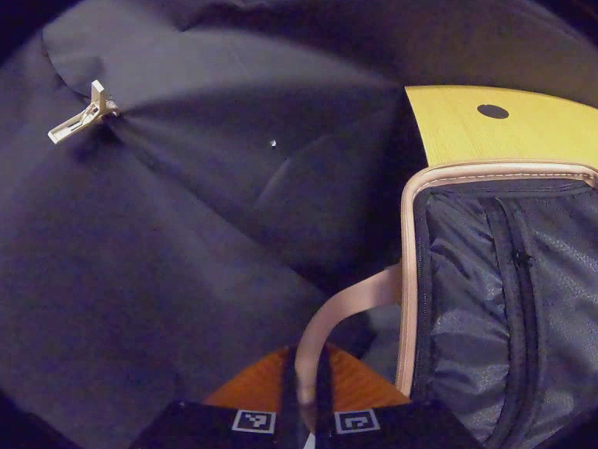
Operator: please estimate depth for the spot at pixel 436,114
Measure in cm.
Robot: 33.8 cm or so.
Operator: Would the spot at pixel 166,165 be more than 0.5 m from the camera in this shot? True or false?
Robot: false
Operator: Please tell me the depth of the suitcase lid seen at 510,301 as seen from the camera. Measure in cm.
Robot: Roughly 10.6 cm.
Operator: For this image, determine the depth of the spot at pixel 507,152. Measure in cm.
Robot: Somewhere near 23.9 cm.
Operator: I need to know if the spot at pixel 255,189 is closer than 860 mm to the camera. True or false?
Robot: true
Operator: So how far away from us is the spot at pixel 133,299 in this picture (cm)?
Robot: The spot at pixel 133,299 sits about 29.3 cm away.
